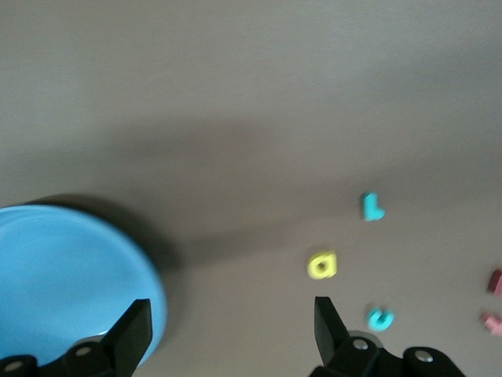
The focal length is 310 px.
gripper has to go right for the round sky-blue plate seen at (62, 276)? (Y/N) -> N
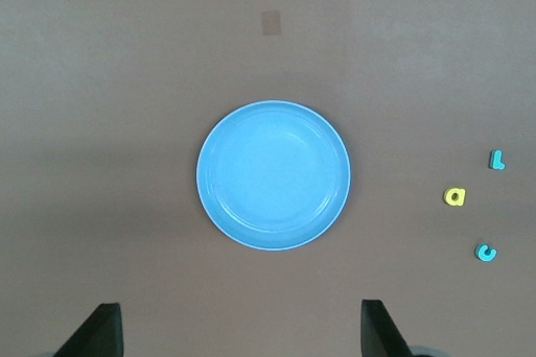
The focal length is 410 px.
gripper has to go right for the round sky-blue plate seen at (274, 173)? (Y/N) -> Y
